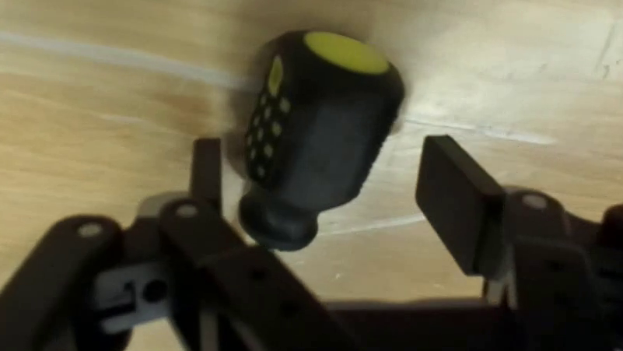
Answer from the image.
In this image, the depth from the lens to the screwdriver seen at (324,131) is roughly 133 mm.
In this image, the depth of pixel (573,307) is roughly 93 mm.
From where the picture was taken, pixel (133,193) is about 166 mm away.
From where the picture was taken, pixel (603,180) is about 205 mm away.
